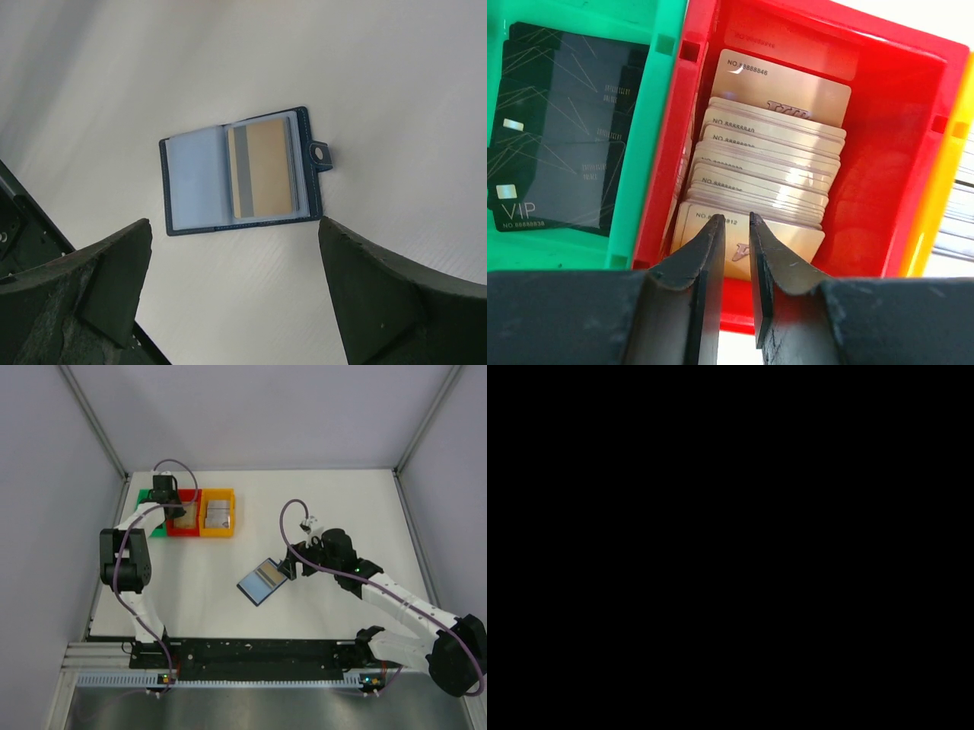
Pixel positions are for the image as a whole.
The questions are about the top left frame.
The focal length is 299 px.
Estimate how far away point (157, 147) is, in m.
0.328
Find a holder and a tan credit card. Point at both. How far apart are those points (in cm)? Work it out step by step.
Holder: at (194, 178), depth ≈ 29.7 cm
Tan credit card: at (262, 169), depth ≈ 27.0 cm
Gap across the image ≈ 6.7 cm
Depth gap = 29.7 − 27.0 = 2.7 cm
Straight-line distance = √(gap across the image² + depth gap²) = √(6.7² + 2.7²) = 7.2 cm
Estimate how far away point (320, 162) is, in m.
0.223
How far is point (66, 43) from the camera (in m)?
0.402
